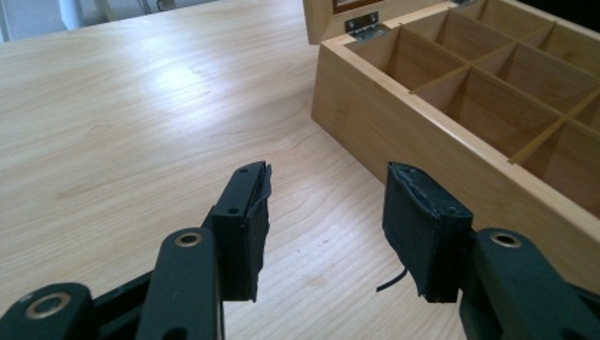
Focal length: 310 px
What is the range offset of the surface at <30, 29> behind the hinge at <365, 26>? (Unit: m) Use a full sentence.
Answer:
Along the depth axis, the surface at <30, 29> lies beyond the hinge at <365, 26> by 1.324 m.
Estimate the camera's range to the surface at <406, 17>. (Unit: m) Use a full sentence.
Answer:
The camera's distance to the surface at <406, 17> comes out to 0.269 m.
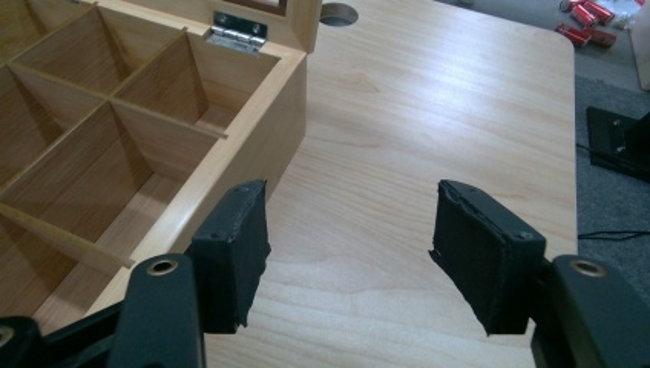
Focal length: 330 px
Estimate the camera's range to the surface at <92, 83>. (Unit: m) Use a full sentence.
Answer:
The camera's distance to the surface at <92, 83> comes out to 0.238 m.
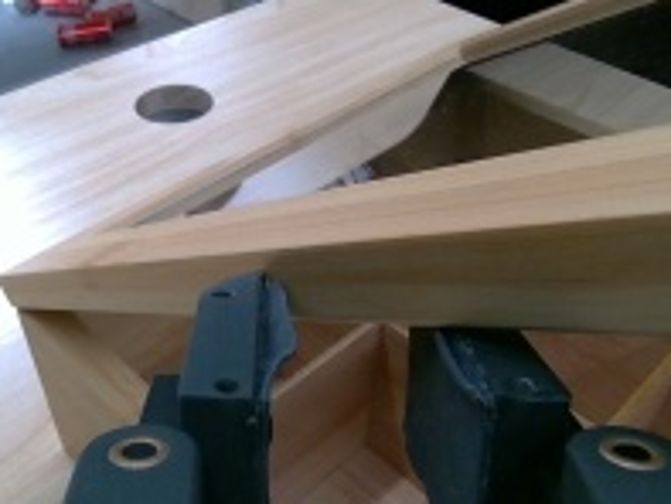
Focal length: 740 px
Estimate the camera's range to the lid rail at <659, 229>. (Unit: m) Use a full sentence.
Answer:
The camera's distance to the lid rail at <659, 229> comes out to 0.072 m.
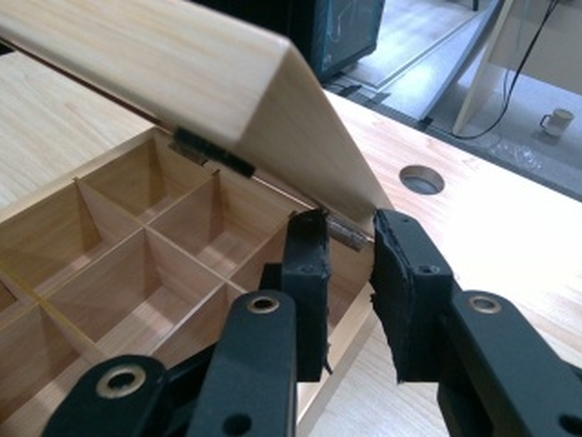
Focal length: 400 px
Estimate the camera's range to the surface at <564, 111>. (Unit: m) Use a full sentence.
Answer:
The camera's distance to the surface at <564, 111> comes out to 1.683 m.
